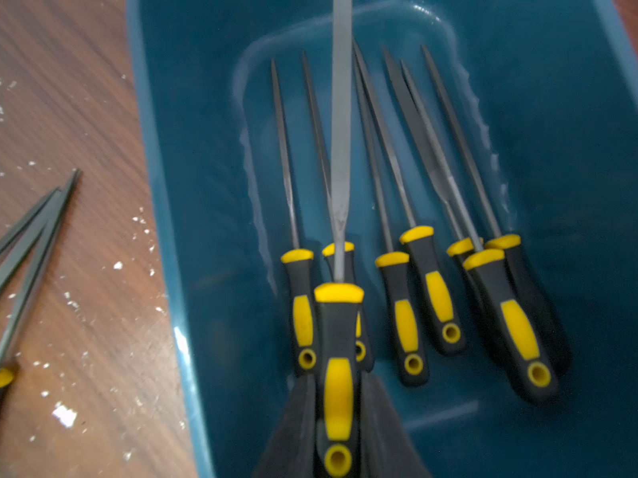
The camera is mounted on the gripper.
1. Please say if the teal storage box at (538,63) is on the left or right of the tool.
Looks like right.
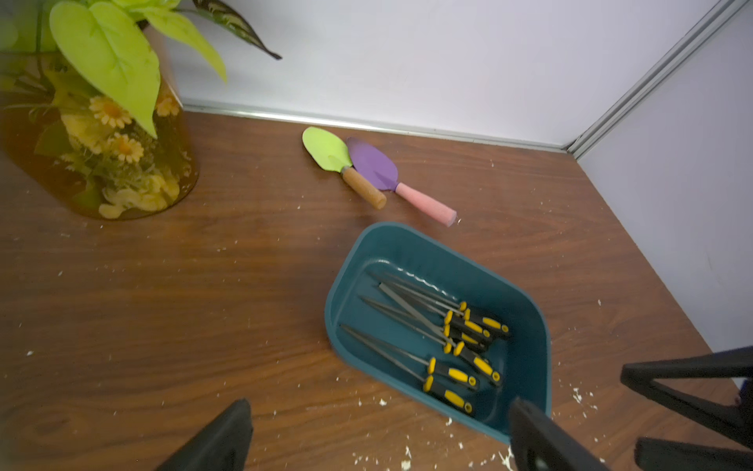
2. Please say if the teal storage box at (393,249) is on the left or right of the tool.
Looks like right.
